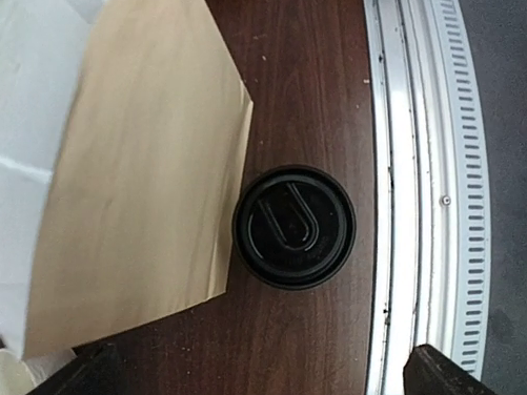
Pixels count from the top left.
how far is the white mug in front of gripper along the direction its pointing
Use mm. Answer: 131 mm
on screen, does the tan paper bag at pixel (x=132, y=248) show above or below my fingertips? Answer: Above
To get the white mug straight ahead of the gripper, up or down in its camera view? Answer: Down
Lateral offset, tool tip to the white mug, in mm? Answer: 307 mm left
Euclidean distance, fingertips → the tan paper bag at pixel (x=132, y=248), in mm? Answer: 94 mm
